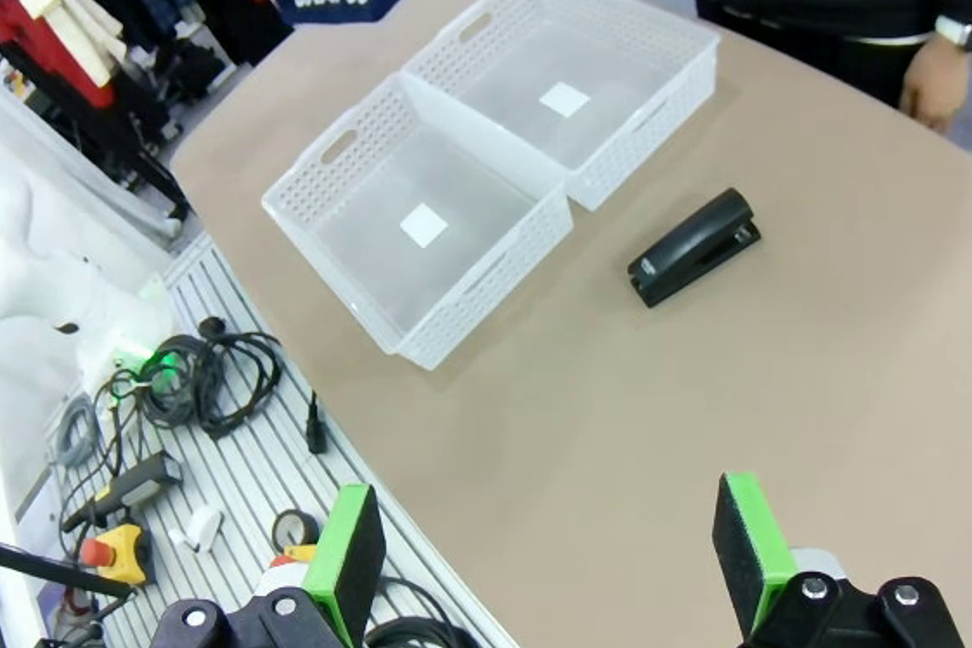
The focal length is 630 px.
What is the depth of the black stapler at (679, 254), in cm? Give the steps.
True size ≈ 11.6 cm
Edges: (632, 285), (750, 210)
Size in pixels = √((750 − 632)² + (285 − 210)²) = 140 px
Depth = focal length × true size / size in pixels = 630 × 11.6 / 140 = 52.2 cm
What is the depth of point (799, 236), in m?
0.515
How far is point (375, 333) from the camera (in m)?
0.508
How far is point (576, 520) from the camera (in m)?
0.470
